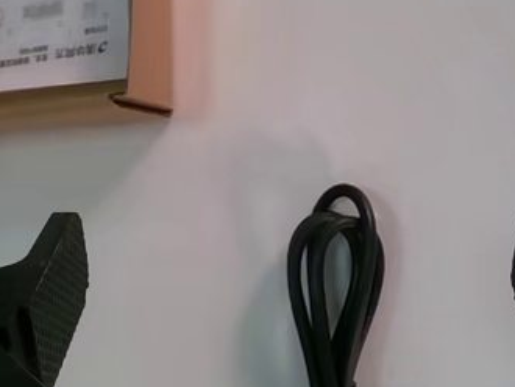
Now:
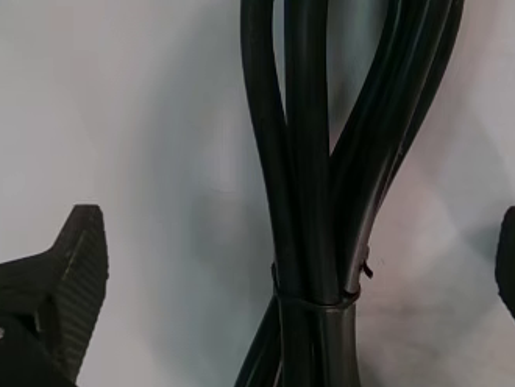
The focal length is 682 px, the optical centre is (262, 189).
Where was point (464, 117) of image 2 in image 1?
[393, 318]
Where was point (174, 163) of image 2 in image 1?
[254, 350]
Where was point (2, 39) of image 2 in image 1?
[164, 290]
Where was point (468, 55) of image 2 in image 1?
[391, 289]
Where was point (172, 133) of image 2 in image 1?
[253, 334]
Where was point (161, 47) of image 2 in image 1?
[247, 291]
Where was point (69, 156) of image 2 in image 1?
[197, 350]
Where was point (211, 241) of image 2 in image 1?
out of view
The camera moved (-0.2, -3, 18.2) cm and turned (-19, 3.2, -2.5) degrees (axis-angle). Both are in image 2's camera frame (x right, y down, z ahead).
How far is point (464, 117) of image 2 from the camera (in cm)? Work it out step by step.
Same point in image 1: (393, 318)
Lens distortion: small
Corrected for the turn = (393, 318) rotated by (19, -3.2, 2.5) degrees = (352, 94)
Parallax in x = 352 - 464 = -112 px
Pixels from centre = 352 - 262 = 90 px
Depth = (focal length * move right - pixels from centre * move ahead) / parallax = (682 * (-0.2) - 90 * 18.2) / (-112) = (-136.4 - 1638) / (-112) = -1774.4 / (-112) = 15.8 cm
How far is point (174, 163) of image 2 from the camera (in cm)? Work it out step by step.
Same point in image 1: (254, 350)
Lens distortion: small
Corrected for the turn = (254, 350) rotated by (19, -3.2, 2.5) degrees = (214, 120)
Parallax in y = 120 - 163 = -43 px
Pixels from centre = 120 - 189 = -69 px
Depth = (focal length * move down - pixels from centre * move ahead) / parallax = (682 * (-3) - (-69) * 18.2) / (-43) = (-2046 - (-1255.8)) / (-43) = -790.2 / (-43) = 18.4 cm
